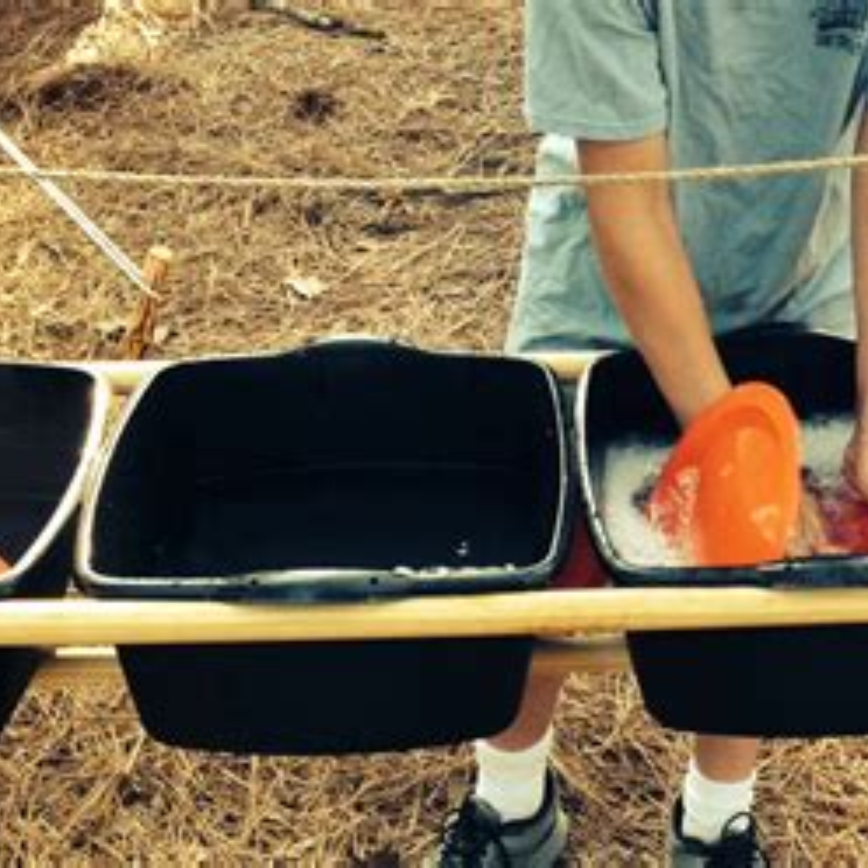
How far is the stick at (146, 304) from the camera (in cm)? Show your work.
Endpoints: (162, 244), (131, 359)
Actual span ≈ 21.8 cm
Span in pixels = √((162 - 131)² + (359 - 244)²) = 119 px
Focal length ≈ 1560 px
Distance from the camera = focal length · actual span / span in pixels = 1560 · 21.8 / 119 = 285.8 cm
